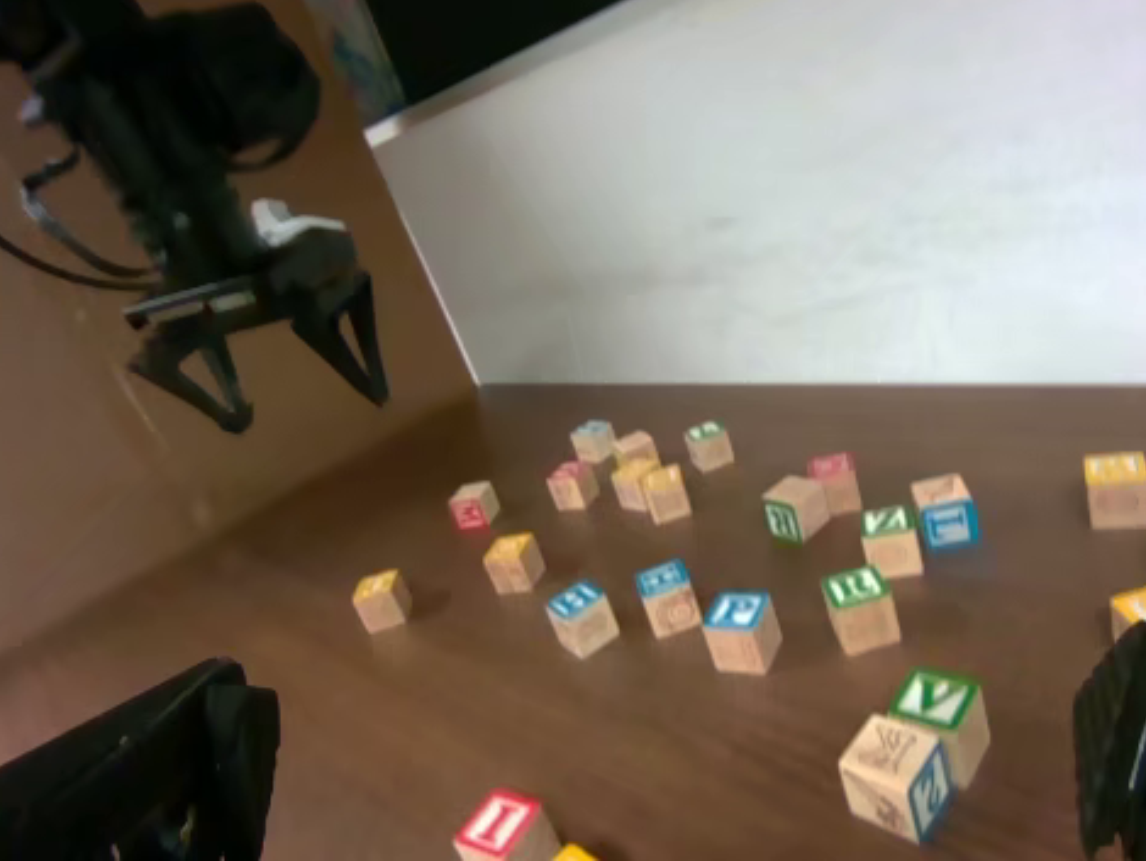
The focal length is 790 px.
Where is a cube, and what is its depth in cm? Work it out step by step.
Location: (898, 786)
Opposite edges: (847, 751), (949, 802)
Size in the image = √((949 − 847)² + (802 − 751)²) = 114 px
Physical size ≈ 4.4 cm
Distance from the camera = focal length × physical size / size in the image = 790 × 4.4 / 114 = 30.5 cm
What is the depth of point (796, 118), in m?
0.666
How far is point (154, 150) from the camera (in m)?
0.407
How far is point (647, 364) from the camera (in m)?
0.932
